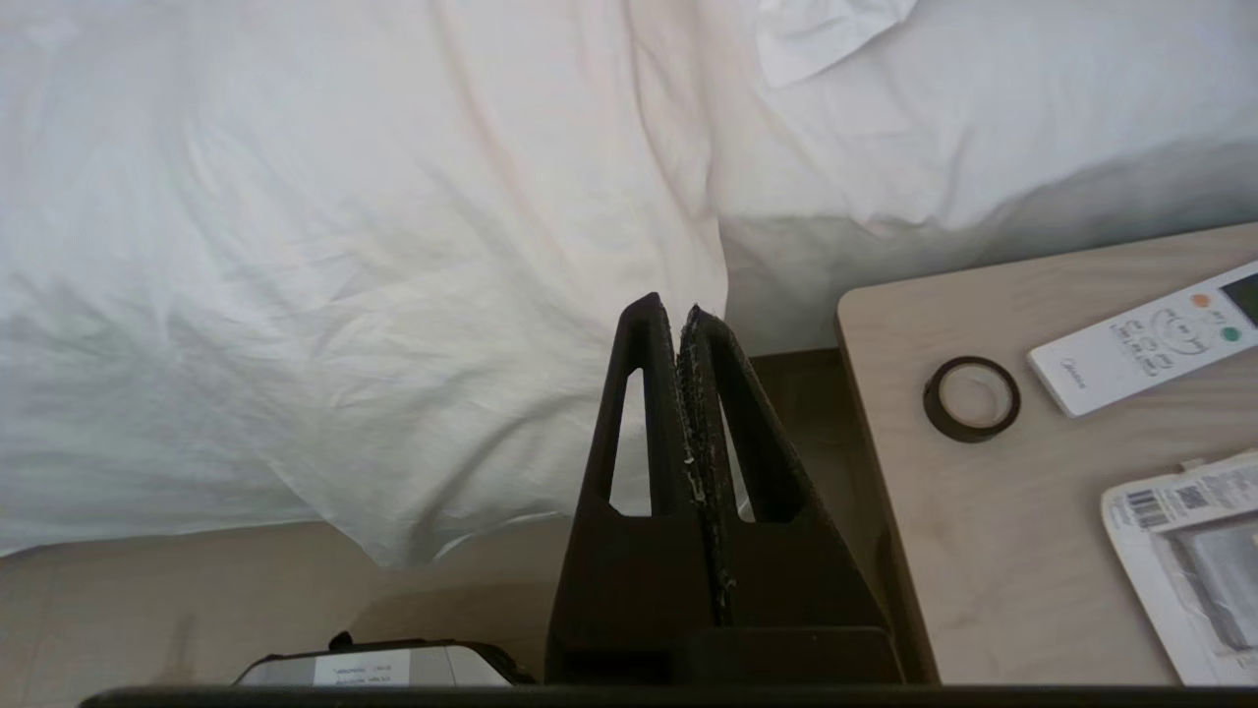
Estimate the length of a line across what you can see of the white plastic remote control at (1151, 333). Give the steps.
Physical size ≈ 5.1 cm
Endpoints: (1141, 306), (1170, 380)
Size in pixels = √((1170 - 1141)² + (380 - 306)²) = 79 px
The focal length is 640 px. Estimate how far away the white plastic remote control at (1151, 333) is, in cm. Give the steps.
Depth = focal length × physical size / size in pixels = 640 × 5.1 / 79 = 41.3 cm
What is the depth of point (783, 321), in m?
0.556
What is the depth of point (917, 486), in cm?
41.1
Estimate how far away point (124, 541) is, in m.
0.968
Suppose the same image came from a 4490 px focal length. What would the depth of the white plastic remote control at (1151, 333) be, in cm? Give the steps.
Depth = focal length × physical size / size in pixels = 4490 × 5.1 / 79 = 289.9 cm
